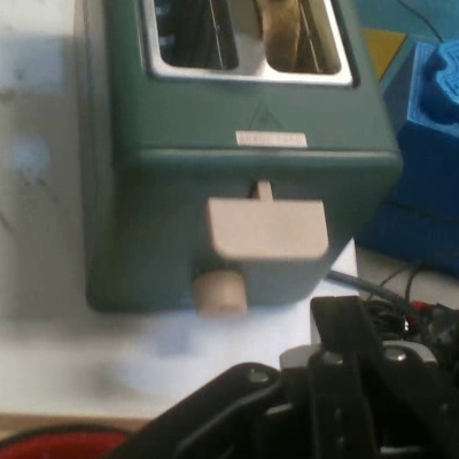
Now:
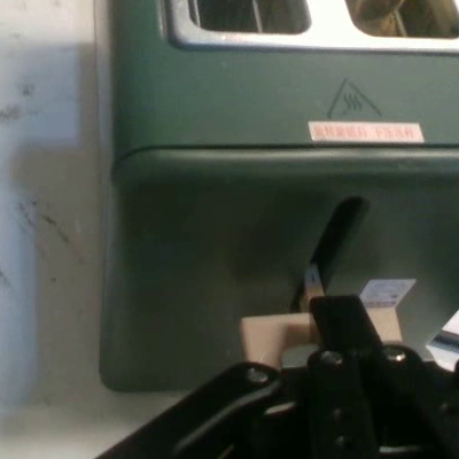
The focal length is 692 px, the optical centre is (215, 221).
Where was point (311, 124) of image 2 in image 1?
[237, 133]
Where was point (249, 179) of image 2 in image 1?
[198, 168]
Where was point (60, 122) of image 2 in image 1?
[47, 103]
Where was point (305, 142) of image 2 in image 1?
[233, 145]
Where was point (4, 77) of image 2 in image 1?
[0, 64]
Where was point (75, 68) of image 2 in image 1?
[58, 58]
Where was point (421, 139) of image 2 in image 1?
[305, 144]
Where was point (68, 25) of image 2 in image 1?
[51, 21]
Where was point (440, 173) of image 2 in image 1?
[317, 166]
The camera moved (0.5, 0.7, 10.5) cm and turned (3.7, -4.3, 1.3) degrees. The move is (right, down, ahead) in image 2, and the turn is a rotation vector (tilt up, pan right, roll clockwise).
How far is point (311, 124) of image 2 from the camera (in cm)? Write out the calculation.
In image 1: (237, 133)
Lens distortion: small
Corrected for the turn = (237, 133) rotated by (-3.7, 4.3, -1.3) degrees = (287, 177)
Disparity in y = 177 - 124 = 53 px
Pixels from centre = 177 - 221 = -44 px
Depth = (focal length * move down - pixels from centre * move ahead) / disparity = (692 * 0.7 - (-44) * 10.5) / 53 = (484.4 - (-462)) / 53 = 946.4 / 53 = 17.9 cm
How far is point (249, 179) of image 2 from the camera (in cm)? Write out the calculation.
In image 1: (198, 168)
Lens distortion: small
Corrected for the turn = (198, 168) rotated by (-3.7, 4.3, -1.3) degrees = (249, 213)
Disparity in y = 213 - 179 = 34 px
Pixels from centre = 213 - 221 = -8 px
Depth = (focal length * move down - pixels from centre * move ahead) / disparity = (692 * 0.7 - (-8) * 10.5) / 34 = (484.4 - (-84)) / 34 = 568.4 / 34 = 16.7 cm
